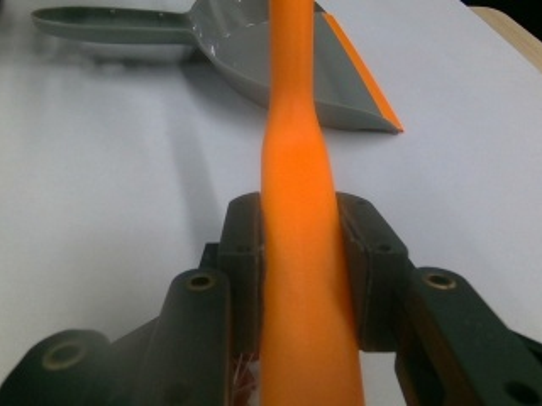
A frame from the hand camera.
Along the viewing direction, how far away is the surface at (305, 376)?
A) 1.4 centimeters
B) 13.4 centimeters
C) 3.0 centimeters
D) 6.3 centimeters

D) 6.3 centimeters

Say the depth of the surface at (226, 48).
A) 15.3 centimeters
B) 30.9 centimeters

B) 30.9 centimeters

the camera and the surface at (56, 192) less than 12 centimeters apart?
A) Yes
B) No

B) No

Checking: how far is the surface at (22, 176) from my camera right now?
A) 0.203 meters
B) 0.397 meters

A) 0.203 meters

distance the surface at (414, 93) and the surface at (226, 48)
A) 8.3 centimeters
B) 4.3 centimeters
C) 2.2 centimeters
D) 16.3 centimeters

D) 16.3 centimeters

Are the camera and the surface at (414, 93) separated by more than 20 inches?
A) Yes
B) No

B) No

